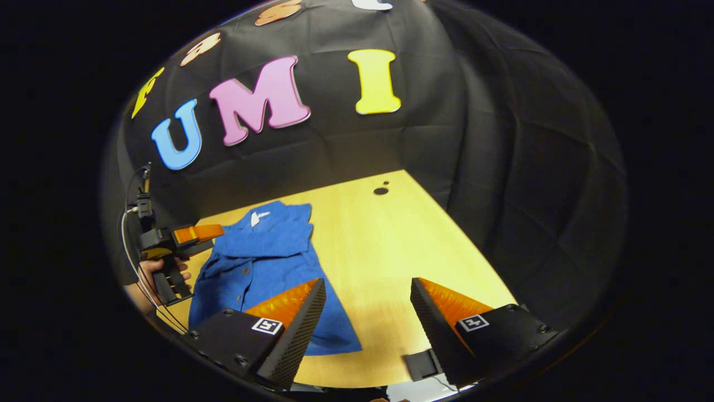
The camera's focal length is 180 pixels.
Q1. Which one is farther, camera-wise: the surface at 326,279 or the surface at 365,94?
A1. The surface at 365,94

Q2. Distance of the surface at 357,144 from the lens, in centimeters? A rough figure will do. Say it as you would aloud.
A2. Sixty-four centimetres

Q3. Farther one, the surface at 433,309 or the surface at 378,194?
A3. The surface at 378,194

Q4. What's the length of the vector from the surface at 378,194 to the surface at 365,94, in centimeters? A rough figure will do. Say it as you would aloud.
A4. Forty-one centimetres

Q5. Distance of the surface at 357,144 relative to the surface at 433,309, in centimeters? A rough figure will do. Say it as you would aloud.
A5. Sixty-five centimetres

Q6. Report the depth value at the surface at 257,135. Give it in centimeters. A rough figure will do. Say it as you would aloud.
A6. Fifty-two centimetres

